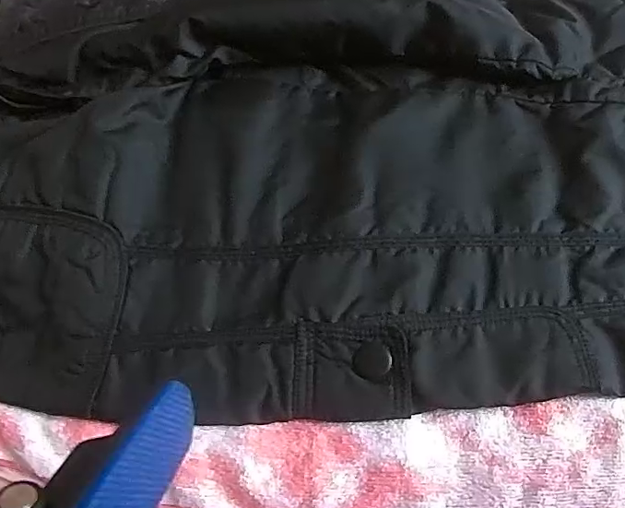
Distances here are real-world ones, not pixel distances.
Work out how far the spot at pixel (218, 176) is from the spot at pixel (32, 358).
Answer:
16.1 centimetres
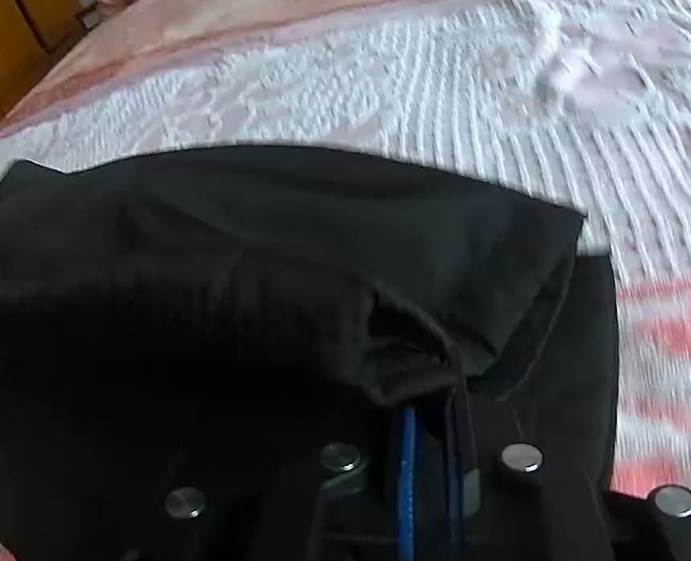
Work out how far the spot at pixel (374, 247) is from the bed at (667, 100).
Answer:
20.9 centimetres
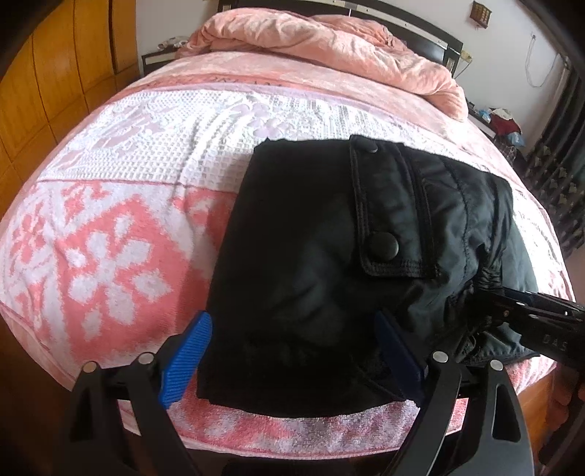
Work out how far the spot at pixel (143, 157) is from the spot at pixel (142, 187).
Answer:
6.7 centimetres
